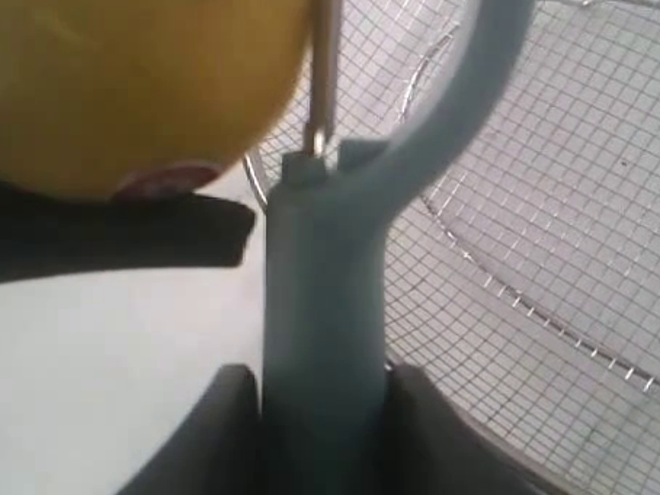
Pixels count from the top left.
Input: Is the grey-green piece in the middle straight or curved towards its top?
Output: It curves up and to the right towards its top.
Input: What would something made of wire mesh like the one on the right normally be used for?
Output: It is normally used for holding things while letting air or liquid pass through.
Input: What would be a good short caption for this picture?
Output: Close-up of a grey-green curved piece beside wire mesh
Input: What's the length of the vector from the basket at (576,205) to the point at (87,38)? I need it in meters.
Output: It comes to 0.235 m.
